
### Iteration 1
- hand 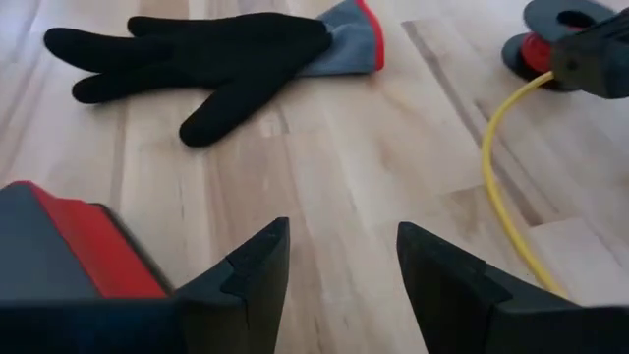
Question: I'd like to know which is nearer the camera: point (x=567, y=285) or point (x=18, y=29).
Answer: point (x=567, y=285)


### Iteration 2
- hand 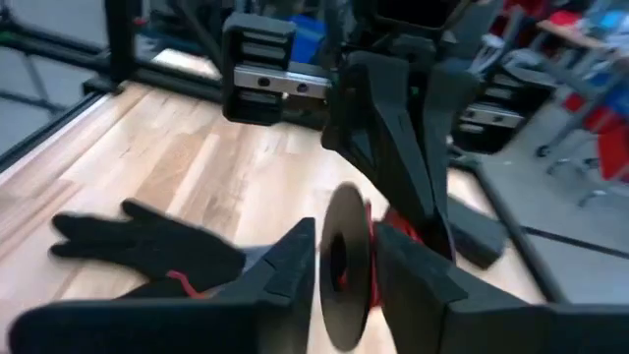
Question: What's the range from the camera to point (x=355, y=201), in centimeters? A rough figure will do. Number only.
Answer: 12

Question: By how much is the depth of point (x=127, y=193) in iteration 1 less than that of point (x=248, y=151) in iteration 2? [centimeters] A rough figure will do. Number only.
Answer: 34

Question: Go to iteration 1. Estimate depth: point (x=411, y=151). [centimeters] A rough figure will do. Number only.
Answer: 20


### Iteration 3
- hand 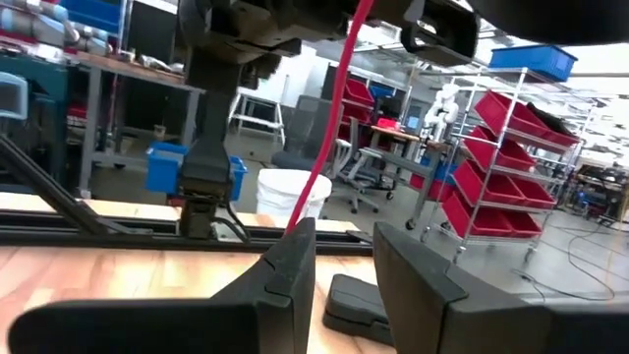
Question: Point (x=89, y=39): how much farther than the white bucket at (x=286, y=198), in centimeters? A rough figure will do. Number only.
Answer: 42


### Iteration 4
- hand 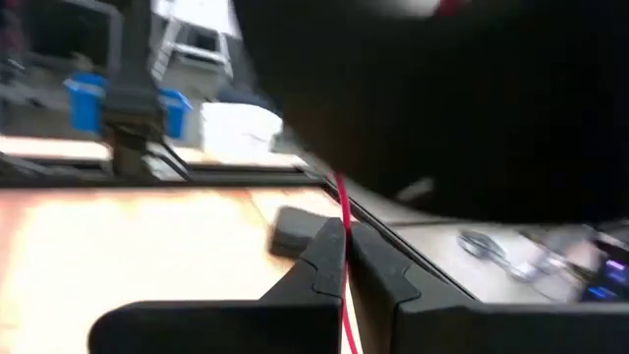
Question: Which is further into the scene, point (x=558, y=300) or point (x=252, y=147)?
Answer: point (x=558, y=300)

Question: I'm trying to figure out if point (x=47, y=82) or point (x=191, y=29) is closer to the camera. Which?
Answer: point (x=47, y=82)

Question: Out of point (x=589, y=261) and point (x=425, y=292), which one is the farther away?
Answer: point (x=589, y=261)

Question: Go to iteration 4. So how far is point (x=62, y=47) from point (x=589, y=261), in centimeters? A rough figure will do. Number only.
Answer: 444

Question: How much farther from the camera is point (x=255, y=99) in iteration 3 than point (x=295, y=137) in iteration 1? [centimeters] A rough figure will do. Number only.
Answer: 418

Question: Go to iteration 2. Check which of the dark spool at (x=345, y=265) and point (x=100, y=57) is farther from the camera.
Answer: point (x=100, y=57)

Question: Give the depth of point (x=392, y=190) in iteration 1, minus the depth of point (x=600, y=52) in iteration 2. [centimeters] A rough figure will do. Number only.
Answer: -249

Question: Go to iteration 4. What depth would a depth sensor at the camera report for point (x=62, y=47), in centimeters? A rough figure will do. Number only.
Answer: 239

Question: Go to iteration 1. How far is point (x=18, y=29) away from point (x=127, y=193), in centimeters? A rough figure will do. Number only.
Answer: 21

